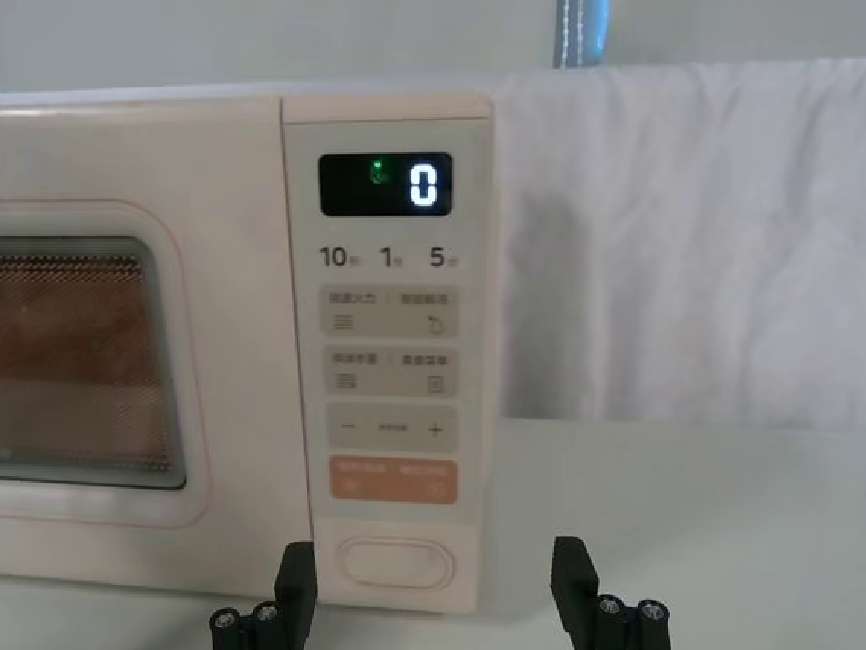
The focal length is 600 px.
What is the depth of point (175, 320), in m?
0.27
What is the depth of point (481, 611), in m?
0.32
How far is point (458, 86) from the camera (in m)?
0.56
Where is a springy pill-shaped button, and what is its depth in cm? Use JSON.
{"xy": [396, 562], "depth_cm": 29.5}
